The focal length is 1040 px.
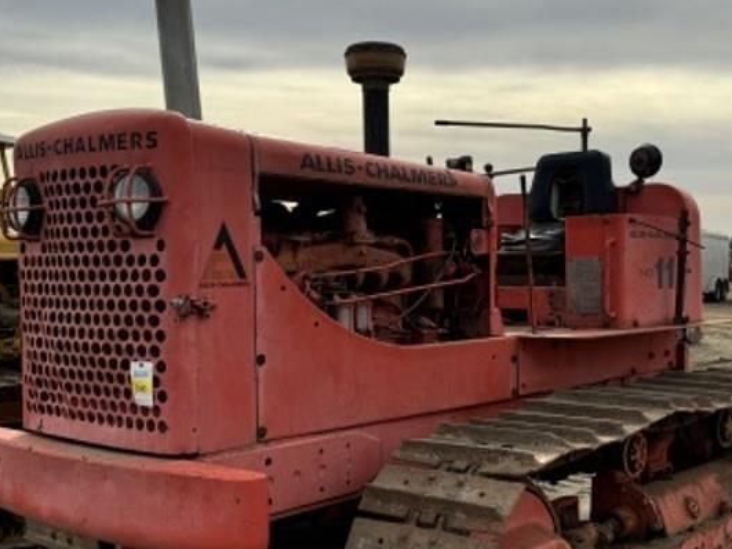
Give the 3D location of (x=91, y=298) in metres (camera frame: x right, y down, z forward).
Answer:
(-0.96, 0.09, 3.75)

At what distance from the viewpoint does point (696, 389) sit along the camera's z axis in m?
4.82

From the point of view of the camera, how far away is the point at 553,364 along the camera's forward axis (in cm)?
503

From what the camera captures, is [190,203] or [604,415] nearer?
[190,203]

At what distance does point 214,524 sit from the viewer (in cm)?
329

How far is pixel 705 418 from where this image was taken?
511 cm

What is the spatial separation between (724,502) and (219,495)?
2.79m

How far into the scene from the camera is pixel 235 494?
129 inches

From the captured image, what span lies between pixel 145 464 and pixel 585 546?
1.66 m

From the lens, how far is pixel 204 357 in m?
3.47

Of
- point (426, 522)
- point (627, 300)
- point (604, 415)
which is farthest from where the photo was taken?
point (627, 300)

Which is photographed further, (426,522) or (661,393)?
(661,393)

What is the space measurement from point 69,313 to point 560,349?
236cm

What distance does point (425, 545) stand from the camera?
3.34 metres

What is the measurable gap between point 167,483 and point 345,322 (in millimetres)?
1068

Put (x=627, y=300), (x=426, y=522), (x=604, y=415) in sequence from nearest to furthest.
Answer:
(x=426, y=522), (x=604, y=415), (x=627, y=300)

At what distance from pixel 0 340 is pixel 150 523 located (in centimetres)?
460

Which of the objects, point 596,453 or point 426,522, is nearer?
point 426,522

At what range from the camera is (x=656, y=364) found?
583cm

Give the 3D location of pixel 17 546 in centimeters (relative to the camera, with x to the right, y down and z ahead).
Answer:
(-210, 165, 637)

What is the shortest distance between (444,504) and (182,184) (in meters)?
1.36

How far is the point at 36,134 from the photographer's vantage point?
13.0 ft

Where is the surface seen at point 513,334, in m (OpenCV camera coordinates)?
(0.69, 0.28, 4.84)
